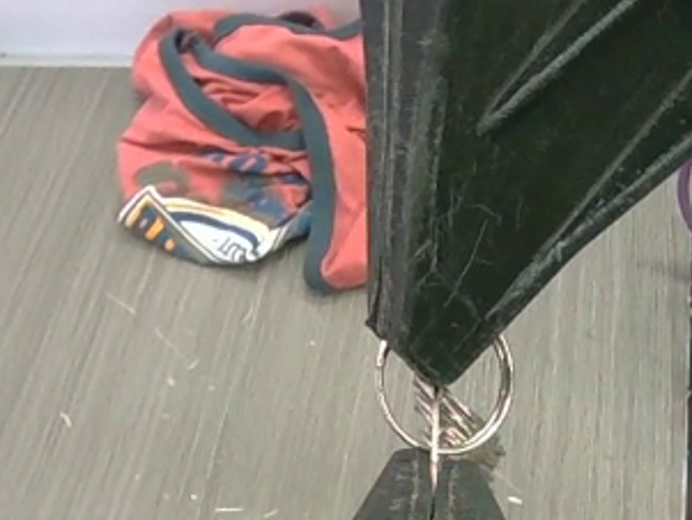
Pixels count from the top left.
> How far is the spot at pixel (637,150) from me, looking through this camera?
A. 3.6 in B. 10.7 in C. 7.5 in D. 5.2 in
D.
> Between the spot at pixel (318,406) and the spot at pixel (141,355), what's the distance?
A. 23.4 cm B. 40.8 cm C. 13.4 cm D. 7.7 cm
C.
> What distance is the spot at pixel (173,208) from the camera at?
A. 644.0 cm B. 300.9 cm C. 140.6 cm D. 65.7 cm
D.
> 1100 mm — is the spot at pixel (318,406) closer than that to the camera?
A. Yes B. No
A.
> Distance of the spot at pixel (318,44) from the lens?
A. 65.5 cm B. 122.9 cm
A.
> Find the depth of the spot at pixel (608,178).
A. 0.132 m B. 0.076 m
A.
